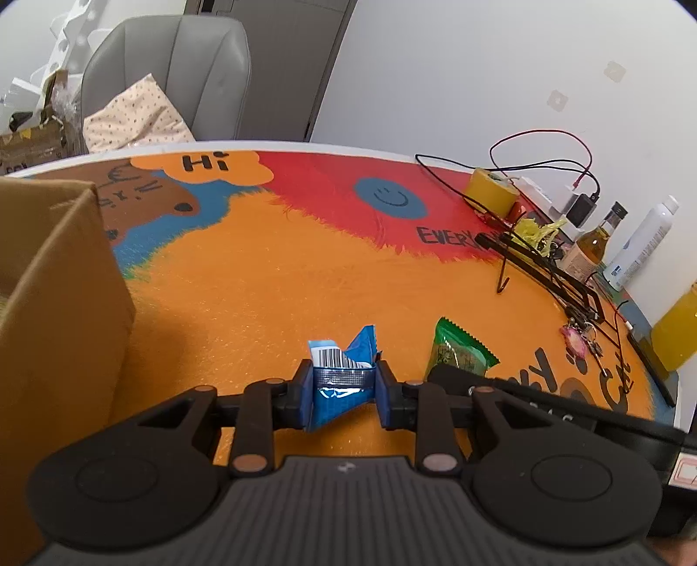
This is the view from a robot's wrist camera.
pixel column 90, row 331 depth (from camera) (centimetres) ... 9.9
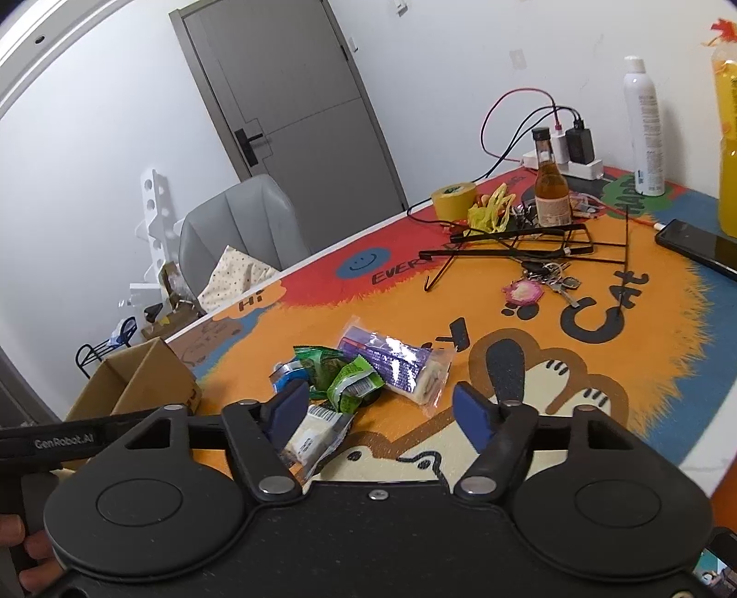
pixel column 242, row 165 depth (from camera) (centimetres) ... 180.2
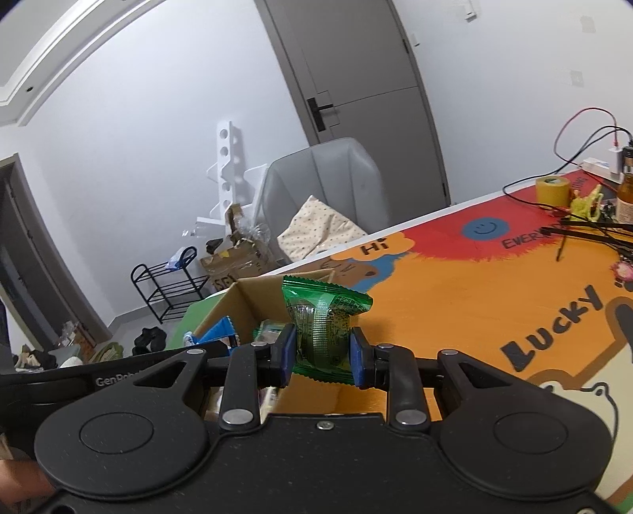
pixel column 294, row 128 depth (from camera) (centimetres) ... 184.7
